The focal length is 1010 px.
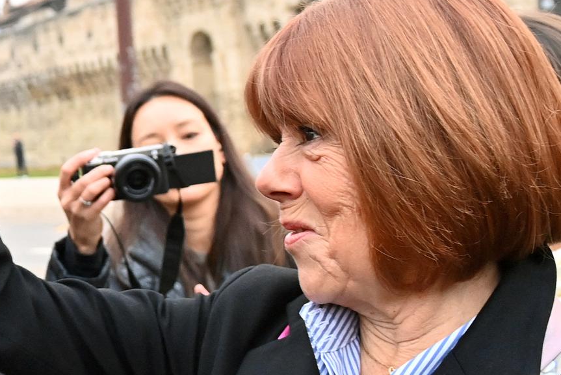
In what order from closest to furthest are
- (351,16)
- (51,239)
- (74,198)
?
(351,16)
(74,198)
(51,239)

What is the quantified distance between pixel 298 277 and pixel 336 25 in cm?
38

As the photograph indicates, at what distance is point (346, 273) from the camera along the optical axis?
1.38 meters

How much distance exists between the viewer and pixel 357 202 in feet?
4.41

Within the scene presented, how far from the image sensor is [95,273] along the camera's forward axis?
7.50 feet

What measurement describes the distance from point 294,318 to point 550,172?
44cm

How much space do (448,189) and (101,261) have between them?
1192 millimetres

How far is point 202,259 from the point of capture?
2808 millimetres

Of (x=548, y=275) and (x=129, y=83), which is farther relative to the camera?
(x=129, y=83)

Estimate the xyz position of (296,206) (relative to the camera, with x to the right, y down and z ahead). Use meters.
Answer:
(0.02, 0.03, 1.41)

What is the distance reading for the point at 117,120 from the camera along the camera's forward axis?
37.9m

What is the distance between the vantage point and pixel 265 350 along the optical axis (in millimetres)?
1496

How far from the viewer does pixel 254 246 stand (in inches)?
111

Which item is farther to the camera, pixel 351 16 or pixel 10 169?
pixel 10 169

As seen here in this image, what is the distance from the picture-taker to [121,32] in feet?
38.5

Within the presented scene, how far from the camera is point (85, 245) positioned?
227cm

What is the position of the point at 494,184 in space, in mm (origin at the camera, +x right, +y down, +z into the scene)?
(277, -4, 1313)

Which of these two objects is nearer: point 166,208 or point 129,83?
point 166,208

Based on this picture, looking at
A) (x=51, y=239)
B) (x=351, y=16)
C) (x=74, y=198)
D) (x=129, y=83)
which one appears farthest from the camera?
(x=51, y=239)

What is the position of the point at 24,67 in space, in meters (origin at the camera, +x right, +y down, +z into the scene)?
(-10.76, -5.04, 42.25)

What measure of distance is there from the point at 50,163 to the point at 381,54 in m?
41.5

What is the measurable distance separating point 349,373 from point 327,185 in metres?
0.28

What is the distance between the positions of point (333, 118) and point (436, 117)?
13 centimetres
